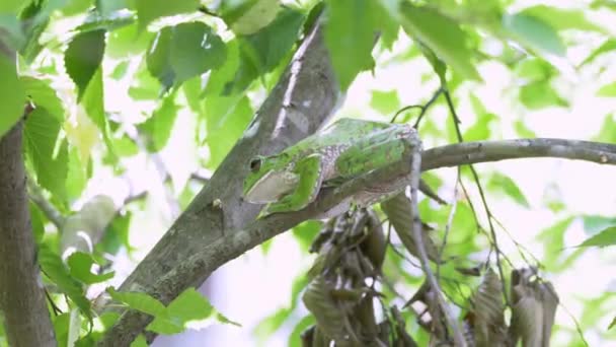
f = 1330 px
Question: What's the z-distance of the green tree frog from the camera? Measure in metres.
Answer: about 0.497 metres

Question: How long is the green tree frog, as best you can tell? Measure in metres.
Answer: about 0.068 metres

